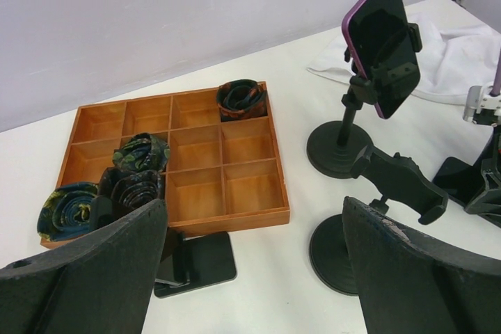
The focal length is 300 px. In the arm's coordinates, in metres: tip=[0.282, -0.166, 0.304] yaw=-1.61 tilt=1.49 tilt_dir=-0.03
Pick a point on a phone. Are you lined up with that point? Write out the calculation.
Phone: pixel (375, 30)
Where the gripper would land if it went straight down: (272, 309)
Error right in the image ≈ 0.113 m
Error up in the image ≈ 0.201 m
Image right, in the arm's axes = (cos(yaw), sin(yaw)) = (cos(-1.61), sin(-1.61)) = (-0.039, -0.999)
Image up, in the arm's axes = (-sin(yaw), cos(yaw)) = (0.999, -0.039)
Move = error right × image right + error up × image up = 0.113 × (-0.039, -0.999) + 0.201 × (0.999, -0.039) = (0.196, -0.121) m
New position = tip + move = (0.282, -0.166) + (0.196, -0.121) = (0.478, -0.287) m
Distance to move = √(0.196² + (-0.121)²) = 0.230 m
Lined up (within 0.02 m)? 0.230 ≥ 0.02, so no
